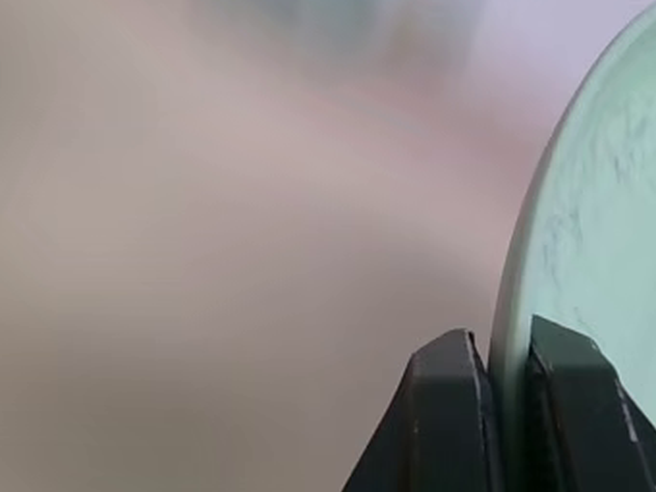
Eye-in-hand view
From this vantage point, how far off is point (510, 423)? Measure in m. Answer in a sentence. -> From where the picture was taken, point (510, 423) is about 0.076 m away.
What distance separates point (633, 456) from the camera? Measure in m. Tell me briefly. -> The distance between the lens and point (633, 456) is 0.065 m.
For this photo, is point (568, 317) or point (558, 458) closer to the camera? Answer in a sentence. -> In this photo, of point (568, 317) and point (558, 458), the one closer to the camera is point (558, 458).
